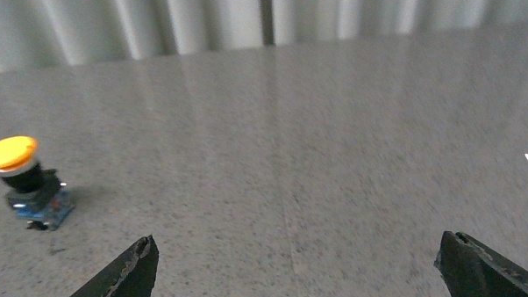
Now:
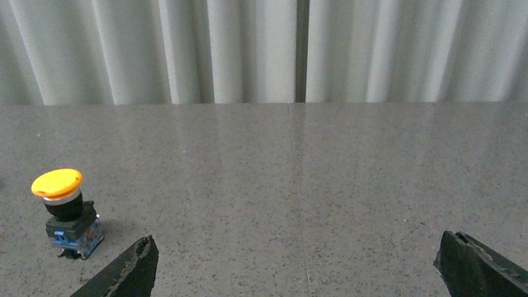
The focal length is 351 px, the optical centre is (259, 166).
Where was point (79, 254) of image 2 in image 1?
[46, 225]
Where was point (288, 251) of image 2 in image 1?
[265, 199]
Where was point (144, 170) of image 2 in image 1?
[108, 131]
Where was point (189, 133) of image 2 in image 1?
[154, 88]
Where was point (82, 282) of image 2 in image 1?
[52, 253]
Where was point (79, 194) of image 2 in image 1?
[36, 163]
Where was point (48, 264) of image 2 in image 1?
[15, 239]
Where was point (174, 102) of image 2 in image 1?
[134, 57]
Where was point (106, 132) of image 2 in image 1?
[64, 95]
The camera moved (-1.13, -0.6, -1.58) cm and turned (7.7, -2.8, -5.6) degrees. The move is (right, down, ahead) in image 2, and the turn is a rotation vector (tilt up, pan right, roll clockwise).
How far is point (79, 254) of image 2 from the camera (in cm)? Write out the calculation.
Match in image 1: (46, 225)
Lens distortion: small
With the camera's turn undone = (46, 225) rotated by (-7.7, 2.8, 5.6) degrees = (56, 252)
Disparity in x = 56 - 79 = -23 px
Pixels from centre = 56 - 259 = -203 px
Depth = (focal length × move right - pixels from centre × move ahead) / disparity = (351 × (-1.13) - (-203) × (-1.58)) / (-23) = (-396.63 - 320.74) / (-23) = -717.37 / (-23) = 31.2 cm
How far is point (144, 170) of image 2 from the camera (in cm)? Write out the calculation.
Match in image 1: (108, 131)
Lens distortion: small
With the camera's turn undone = (108, 131) rotated by (-7.7, 2.8, 5.6) degrees = (131, 165)
Disparity in x = 131 - 144 = -13 px
Pixels from centre = 131 - 259 = -128 px
Depth = (focal length × move right - pixels from centre × move ahead) / disparity = (351 × (-1.13) - (-128) × (-1.58)) / (-13) = (-396.63 - 202.24) / (-13) = -598.87 / (-13) = 46.1 cm
